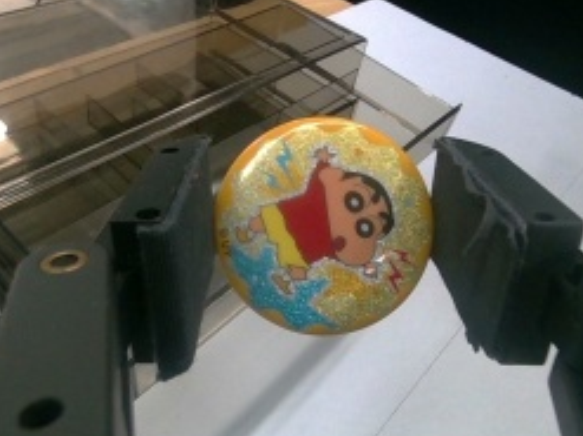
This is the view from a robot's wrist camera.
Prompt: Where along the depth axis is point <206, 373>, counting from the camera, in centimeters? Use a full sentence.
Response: The distance from the camera to point <206, 373> is 25.4cm.

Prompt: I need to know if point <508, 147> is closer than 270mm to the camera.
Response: no

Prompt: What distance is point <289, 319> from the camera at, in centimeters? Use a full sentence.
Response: The camera is separated from point <289, 319> by 9.4cm.

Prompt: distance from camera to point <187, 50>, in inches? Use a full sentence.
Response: From where the picture was taken, point <187, 50> is about 13.7in away.

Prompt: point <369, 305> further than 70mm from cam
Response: yes

